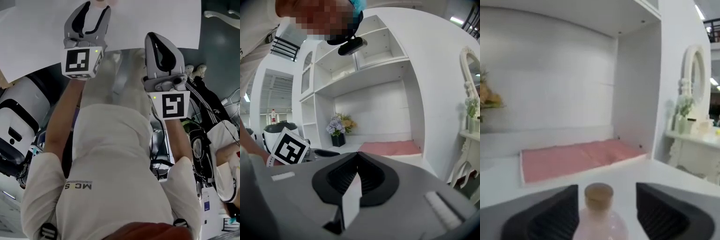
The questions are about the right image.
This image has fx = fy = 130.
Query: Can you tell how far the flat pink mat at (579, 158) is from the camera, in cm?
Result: Approximately 39.5 centimetres
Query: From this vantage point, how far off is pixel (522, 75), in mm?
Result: Approximately 391 millimetres
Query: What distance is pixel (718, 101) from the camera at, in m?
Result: Approximately 5.023 metres
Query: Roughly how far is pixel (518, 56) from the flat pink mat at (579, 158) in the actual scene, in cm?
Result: Approximately 39.4 centimetres
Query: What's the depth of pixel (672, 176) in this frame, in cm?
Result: Approximately 33.7 centimetres
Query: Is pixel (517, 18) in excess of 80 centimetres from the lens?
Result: No
